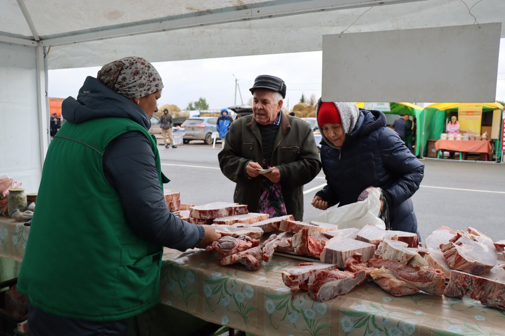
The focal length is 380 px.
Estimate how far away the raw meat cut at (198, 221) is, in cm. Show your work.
Edge pixels: (188, 220), (213, 222)
Physical size ~ 15.2 cm
Size in the image = sqrt((213 - 188)**2 + (222 - 220)**2) = 25 px
Distance from the camera = focal length * physical size / size in the image = 380 * 15.2 / 25 = 231.0 cm
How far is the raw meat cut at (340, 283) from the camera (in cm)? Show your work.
Edge pixels: (309, 284), (363, 281)
Physical size ~ 20.3 cm
Size in the image = sqrt((363 - 309)**2 + (284 - 281)**2) = 54 px
Distance from the camera = focal length * physical size / size in the image = 380 * 20.3 / 54 = 142.9 cm
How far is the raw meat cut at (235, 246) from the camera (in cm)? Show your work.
Edge pixels: (205, 250), (259, 240)
Physical size ~ 25.6 cm
Size in the image = sqrt((259 - 205)**2 + (250 - 240)**2) = 55 px
Distance from the camera = focal length * physical size / size in the image = 380 * 25.6 / 55 = 176.9 cm
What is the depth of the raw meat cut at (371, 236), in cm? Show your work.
Edge pixels: (359, 230), (383, 238)
Physical size ~ 13.0 cm
Size in the image = sqrt((383 - 359)**2 + (238 - 230)**2) = 25 px
Distance from the camera = focal length * physical size / size in the image = 380 * 13.0 / 25 = 197.6 cm
